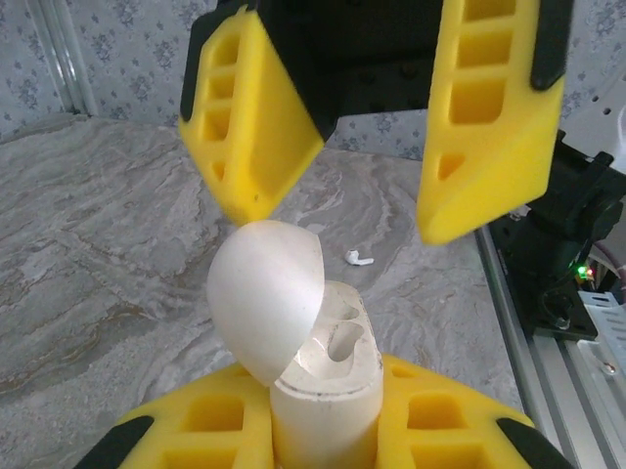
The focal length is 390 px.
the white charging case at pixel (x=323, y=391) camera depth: 2.3 inches
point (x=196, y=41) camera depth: 4.8 inches
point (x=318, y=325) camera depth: 2.6 inches
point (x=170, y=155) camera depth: 23.1 inches
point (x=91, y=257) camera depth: 15.9 inches
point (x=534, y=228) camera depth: 15.8 inches
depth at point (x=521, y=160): 3.2 inches
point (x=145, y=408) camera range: 2.5 inches
